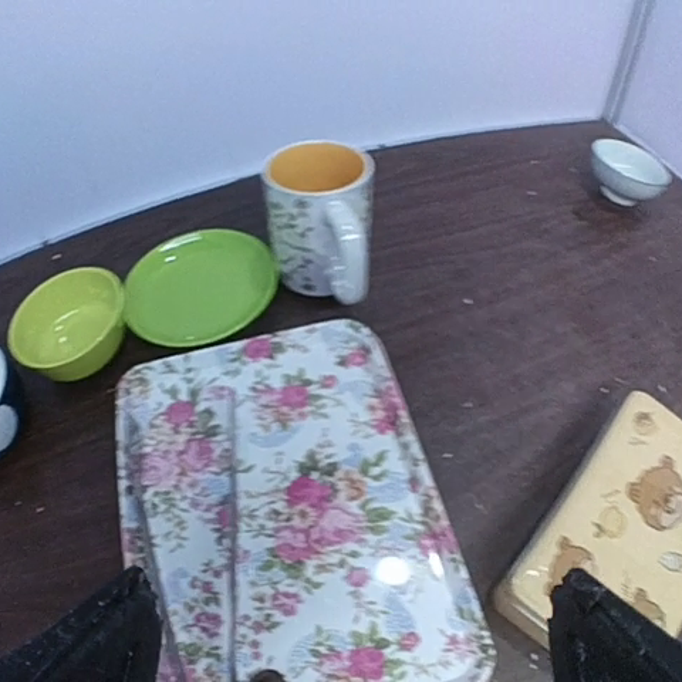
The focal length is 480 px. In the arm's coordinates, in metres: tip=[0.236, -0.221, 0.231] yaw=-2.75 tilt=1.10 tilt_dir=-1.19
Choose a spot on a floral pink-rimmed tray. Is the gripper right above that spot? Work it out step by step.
Floral pink-rimmed tray: pixel (354, 588)
Going straight down, the gripper lands at: (345, 652)
Offset right in the picture ≈ 0.005 m
Offset up in the picture ≈ 0.042 m
Picture right, in the arm's axes = (cos(yaw), sin(yaw)) = (cos(-2.75), sin(-2.75)) = (-0.924, -0.382)
Picture up, in the arm's axes = (-sin(yaw), cos(yaw)) = (0.382, -0.924)
Move = offset right × picture right + offset up × picture up = 0.005 × (-0.924, -0.382) + 0.042 × (0.382, -0.924) = (0.011, -0.041) m
Target = tip + move = (0.236, -0.221) + (0.011, -0.041) = (0.247, -0.262) m
Distance to move = √(0.011² + (-0.041)²) = 0.042 m
Lined up (within 0.02 m)? 0.042 ≥ 0.02, so no
